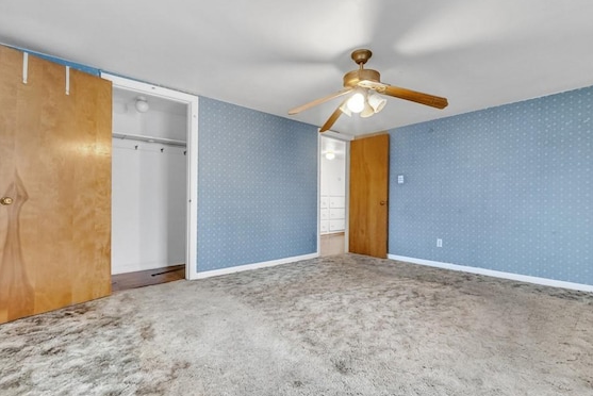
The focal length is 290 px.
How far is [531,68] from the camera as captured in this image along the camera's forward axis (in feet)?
8.78

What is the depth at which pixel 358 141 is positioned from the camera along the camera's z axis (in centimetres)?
527

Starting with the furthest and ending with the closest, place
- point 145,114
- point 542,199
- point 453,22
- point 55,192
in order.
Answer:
point 145,114
point 542,199
point 55,192
point 453,22

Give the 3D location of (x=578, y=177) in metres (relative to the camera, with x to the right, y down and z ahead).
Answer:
(3.17, -0.23, 3.11)

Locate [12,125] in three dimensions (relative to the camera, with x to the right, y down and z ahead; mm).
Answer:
(-2222, -568, 2328)

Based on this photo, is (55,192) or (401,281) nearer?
(55,192)

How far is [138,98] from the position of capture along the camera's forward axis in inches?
143

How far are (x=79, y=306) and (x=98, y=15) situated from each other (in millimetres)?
2365

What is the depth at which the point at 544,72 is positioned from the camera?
109 inches

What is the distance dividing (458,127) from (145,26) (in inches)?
157

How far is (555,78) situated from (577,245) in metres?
1.84

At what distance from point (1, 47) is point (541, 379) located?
4.25 meters

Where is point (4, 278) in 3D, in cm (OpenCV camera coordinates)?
(-224, 62, 227)

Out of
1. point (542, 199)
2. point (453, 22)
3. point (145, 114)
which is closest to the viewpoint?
point (453, 22)

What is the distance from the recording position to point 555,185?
10.7 ft

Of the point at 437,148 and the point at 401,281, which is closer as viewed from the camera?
the point at 401,281

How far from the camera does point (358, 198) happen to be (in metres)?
5.31

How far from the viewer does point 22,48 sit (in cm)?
260

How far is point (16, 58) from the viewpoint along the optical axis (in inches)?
92.8

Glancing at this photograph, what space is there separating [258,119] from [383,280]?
276 centimetres

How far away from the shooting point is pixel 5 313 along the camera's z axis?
2.25m

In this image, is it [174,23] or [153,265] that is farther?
[153,265]

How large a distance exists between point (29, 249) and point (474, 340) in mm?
3469
